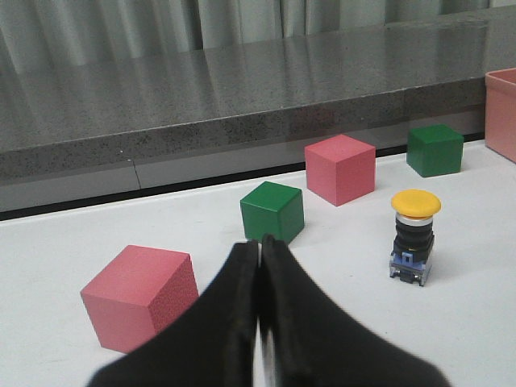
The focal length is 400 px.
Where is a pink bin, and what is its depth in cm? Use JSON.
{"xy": [501, 82], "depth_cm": 49.0}
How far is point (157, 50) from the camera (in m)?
1.056
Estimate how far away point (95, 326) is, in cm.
30.9
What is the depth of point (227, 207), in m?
0.489
